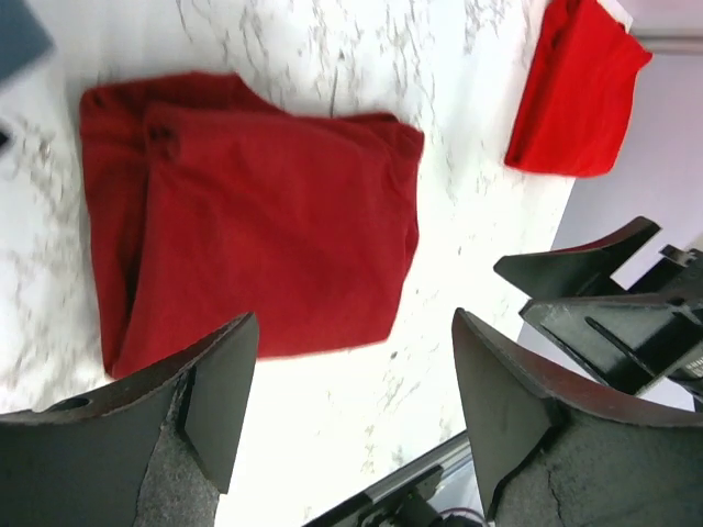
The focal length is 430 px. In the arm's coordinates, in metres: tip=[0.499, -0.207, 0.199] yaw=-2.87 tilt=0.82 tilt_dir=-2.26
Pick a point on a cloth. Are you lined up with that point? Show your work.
Cloth: pixel (233, 205)
Where the gripper would land if lowered straight down: (193, 218)
Error right in the picture: about 0.023 m
Error up in the picture: about 0.004 m
Picture right, in the arm's axes = (cos(yaw), sin(yaw)) = (cos(-2.87), sin(-2.87)) = (-0.963, -0.268)
Picture up, in the arm's axes = (-sin(yaw), cos(yaw)) = (0.268, -0.963)
Move = error right * picture right + error up * picture up = 0.023 * (-0.963, -0.268) + 0.004 * (0.268, -0.963) = (-0.021, -0.010) m
Goal = tip + move = (0.499, -0.207) + (-0.021, -0.010) = (0.478, -0.217) m
Length of the move = sqrt((-0.021)^2 + (-0.010)^2) = 0.023 m
Lined up (within 0.02 m)? 0.023 >= 0.02, so no
